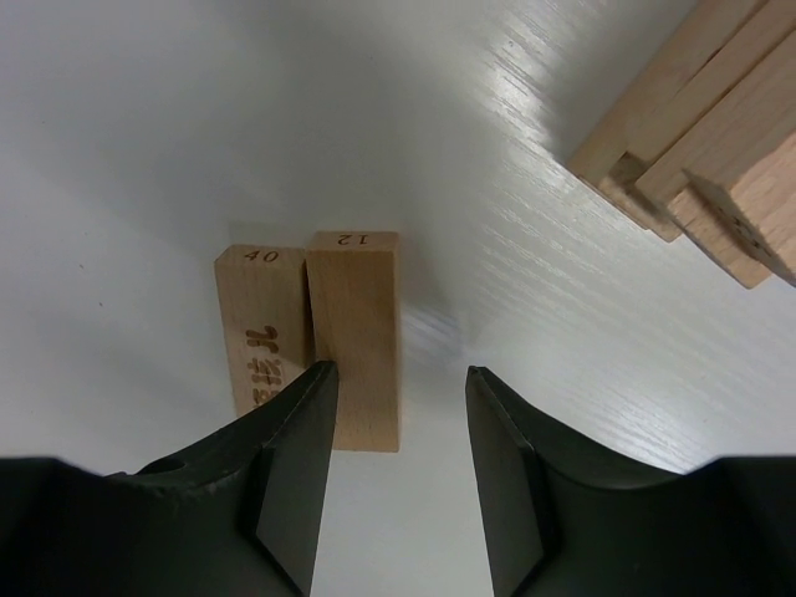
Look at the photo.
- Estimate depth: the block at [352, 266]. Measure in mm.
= 133
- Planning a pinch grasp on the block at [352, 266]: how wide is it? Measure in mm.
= 25
